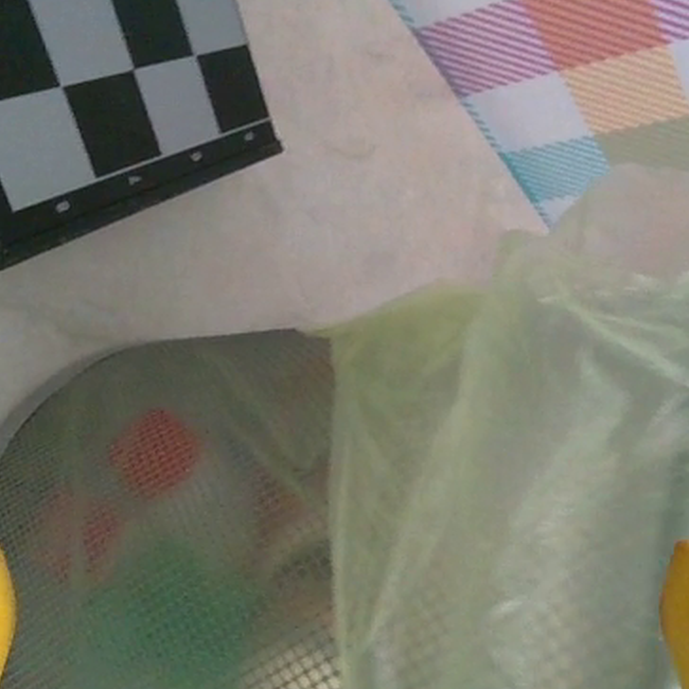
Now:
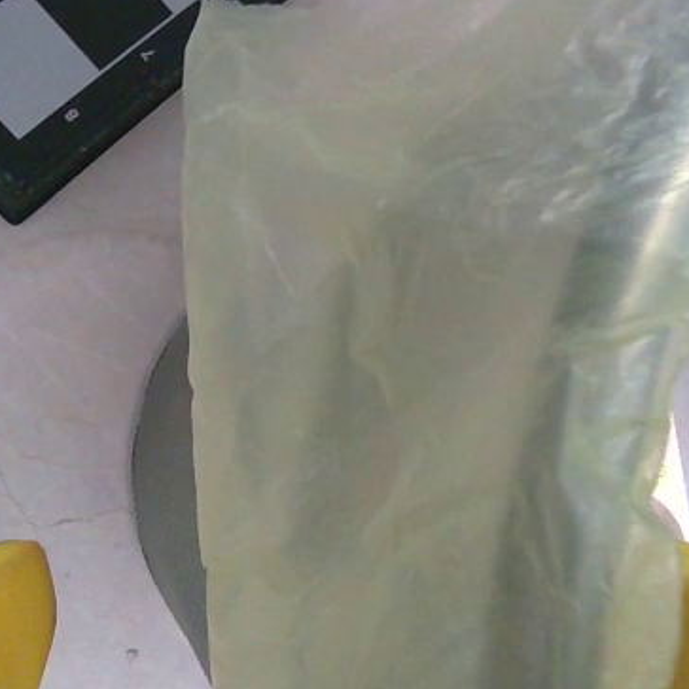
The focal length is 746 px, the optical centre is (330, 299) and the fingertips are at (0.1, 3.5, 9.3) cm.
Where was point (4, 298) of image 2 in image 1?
out of view
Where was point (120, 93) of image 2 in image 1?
[105, 203]
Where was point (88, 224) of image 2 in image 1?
[10, 297]
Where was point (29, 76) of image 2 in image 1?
[39, 161]
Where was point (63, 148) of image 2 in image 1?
[47, 233]
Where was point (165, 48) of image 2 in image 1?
[150, 181]
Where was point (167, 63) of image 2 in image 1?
[149, 193]
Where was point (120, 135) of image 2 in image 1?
[83, 234]
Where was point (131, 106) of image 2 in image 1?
[108, 217]
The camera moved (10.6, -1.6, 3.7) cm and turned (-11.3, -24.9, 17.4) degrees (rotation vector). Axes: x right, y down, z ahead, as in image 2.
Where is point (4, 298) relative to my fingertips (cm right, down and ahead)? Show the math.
Same point in image 1: out of view, so can't triangulate
Depth ≈ 29.9 cm
Right of the camera = (x - centre x) × depth / focal length = (4 - 330) × 29.9 / 746 = -13.1 cm
Down from the camera = (y - centre y) × depth / focal length = (298 - 299) × 29.9 / 746 = 0.0 cm
From the fingertips = (right, down, depth) - fingertips = (-13.1, 0.0, 29.9) - (0.1, 3.5, 9.3) = (-13.2, -3.5, 20.6) cm
Between the fingers? no
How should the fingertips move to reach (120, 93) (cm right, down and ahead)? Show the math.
Same point in image 1: (105, 203)
Lens distortion: small
With the camera's turn undone = (105, 203) rotated by (11.3, 24.9, -17.4) degrees = (389, 79)
Disparity in x = 389 - 120 = 269 px
Pixels from centre = 389 - 330 = 59 px
Depth = (focal length × move right - pixels from centre × move ahead) / disparity = (746 × 10.6 - 59 × 3.7) / 269 = (7907.6 - 218.3) / 269 = 7689.3 / 269 = 28.6 cm
Right of the camera = (x - centre x) × depth / focal length = (120 - 330) × 28.6 / 746 = -8.1 cm
Down from the camera = (y - centre y) × depth / focal length = (93 - 299) × 28.6 / 746 = -7.9 cm
From the fingertips = (right, down, depth) - fingertips = (-8.1, -7.9, 28.6) - (0.1, 3.5, 9.3) = (-8.2, -11.4, 19.3) cm
Between the fingers? no
